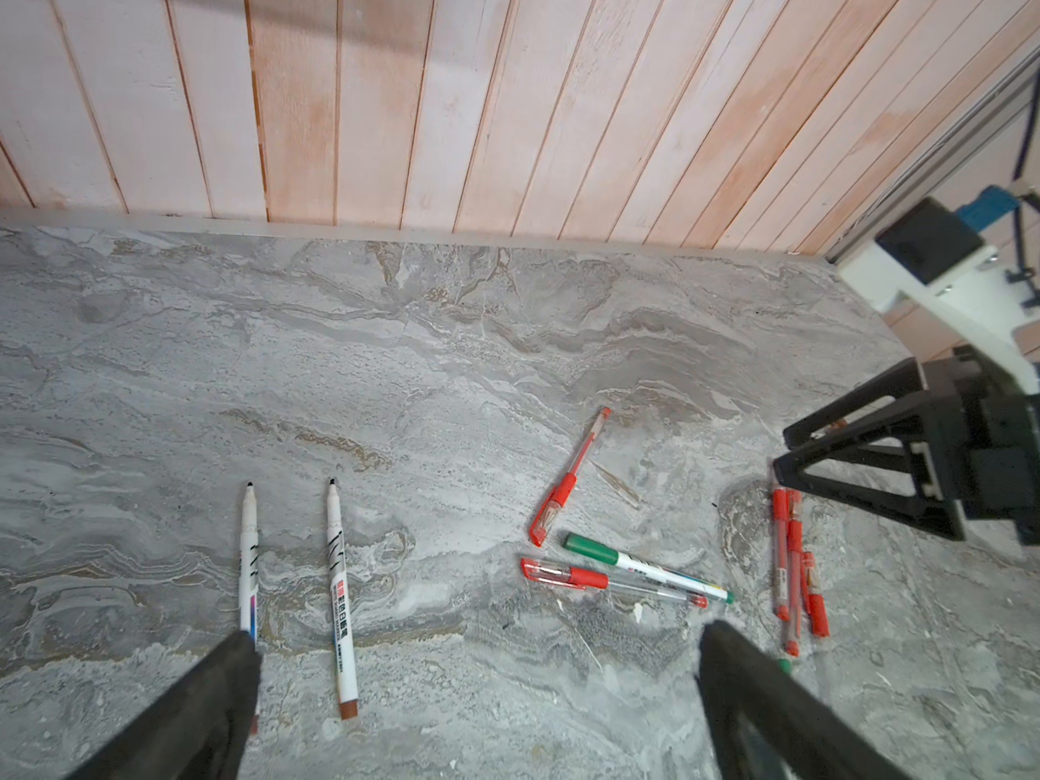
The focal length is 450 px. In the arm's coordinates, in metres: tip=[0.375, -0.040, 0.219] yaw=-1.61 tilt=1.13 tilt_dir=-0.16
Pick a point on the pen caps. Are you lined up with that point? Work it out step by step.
Pen caps: at (588, 548)
Spot straight below the gripper: (383, 719)
Gap right in the image: about 0.139 m
Gap up in the image: about 0.100 m
Image right, in the arm's axes = (cos(yaw), sin(yaw)) = (cos(-1.61), sin(-1.61)) = (-0.039, -0.999)
Image up, in the arm's axes = (-sin(yaw), cos(yaw)) = (0.999, -0.039)
Move = gap right * image right + gap up * image up = 0.139 * (-0.039, -0.999) + 0.100 * (0.999, -0.039) = (0.094, -0.143) m
New position = tip + move = (0.375, -0.040) + (0.094, -0.143) = (0.469, -0.183) m
Length of the move = sqrt(0.094^2 + (-0.143)^2) = 0.171 m
Lined up (within 0.02 m)? 0.171 >= 0.02, so no
